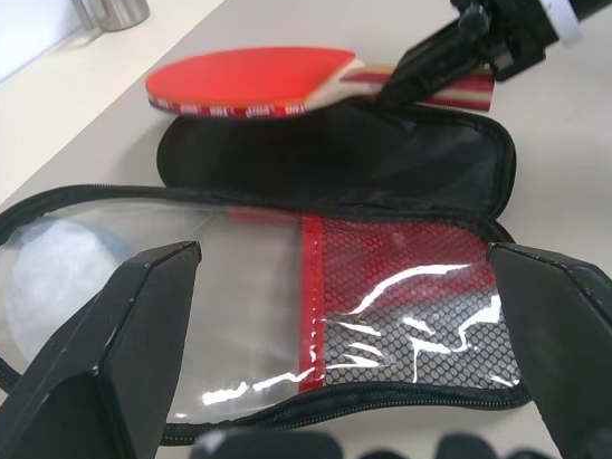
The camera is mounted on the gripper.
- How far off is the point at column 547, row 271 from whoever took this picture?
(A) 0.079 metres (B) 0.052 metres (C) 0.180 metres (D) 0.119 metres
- A
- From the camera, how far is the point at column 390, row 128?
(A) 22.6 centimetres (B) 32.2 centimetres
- B
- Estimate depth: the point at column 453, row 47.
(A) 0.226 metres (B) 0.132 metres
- A
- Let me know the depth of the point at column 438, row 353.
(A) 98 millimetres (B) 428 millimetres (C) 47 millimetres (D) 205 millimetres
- D
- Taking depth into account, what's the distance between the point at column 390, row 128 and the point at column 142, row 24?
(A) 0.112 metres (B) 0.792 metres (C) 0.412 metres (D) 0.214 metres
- C
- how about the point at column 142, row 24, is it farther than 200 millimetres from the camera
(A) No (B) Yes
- B
